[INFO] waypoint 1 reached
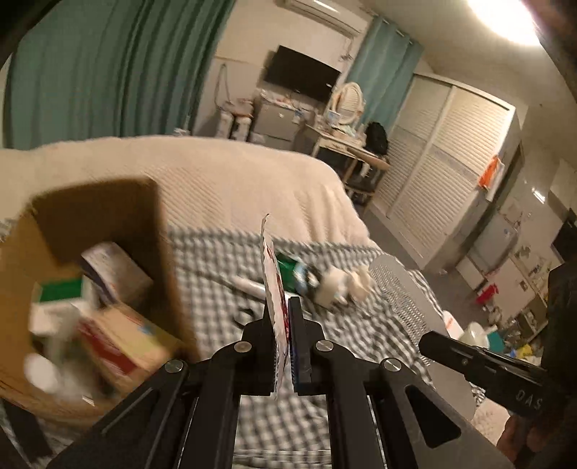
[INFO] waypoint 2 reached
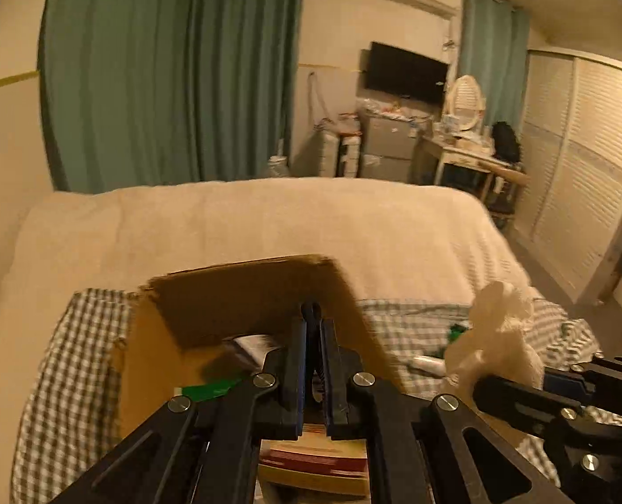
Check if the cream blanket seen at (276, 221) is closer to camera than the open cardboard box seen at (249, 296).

no

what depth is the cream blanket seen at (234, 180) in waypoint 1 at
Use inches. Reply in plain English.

Looks like 19.4 inches.

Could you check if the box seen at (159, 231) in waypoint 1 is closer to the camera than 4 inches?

no

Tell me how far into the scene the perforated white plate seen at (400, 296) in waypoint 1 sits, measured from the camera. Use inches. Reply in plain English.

Roughly 17.0 inches.

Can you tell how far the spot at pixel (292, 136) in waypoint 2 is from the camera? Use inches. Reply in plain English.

Roughly 82.1 inches from the viewpoint.

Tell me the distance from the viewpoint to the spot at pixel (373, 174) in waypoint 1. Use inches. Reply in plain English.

About 89.5 inches from the camera.

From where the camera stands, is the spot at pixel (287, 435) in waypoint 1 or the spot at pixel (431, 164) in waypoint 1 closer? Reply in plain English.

The spot at pixel (287, 435) in waypoint 1 is closer to the camera.

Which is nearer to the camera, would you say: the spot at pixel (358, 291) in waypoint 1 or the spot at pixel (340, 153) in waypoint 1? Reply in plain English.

the spot at pixel (358, 291) in waypoint 1

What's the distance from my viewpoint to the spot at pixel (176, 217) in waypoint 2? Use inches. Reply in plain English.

About 20.2 inches.

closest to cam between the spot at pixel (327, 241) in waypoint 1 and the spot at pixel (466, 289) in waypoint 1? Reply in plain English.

Going with the spot at pixel (327, 241) in waypoint 1.

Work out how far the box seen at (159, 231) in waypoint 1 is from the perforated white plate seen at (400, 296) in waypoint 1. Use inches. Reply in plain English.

It's about 18.5 inches.

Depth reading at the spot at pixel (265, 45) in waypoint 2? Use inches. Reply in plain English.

Somewhere near 64.7 inches.

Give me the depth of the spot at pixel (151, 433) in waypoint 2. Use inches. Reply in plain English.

The camera is 2.1 inches from the spot at pixel (151, 433) in waypoint 2.

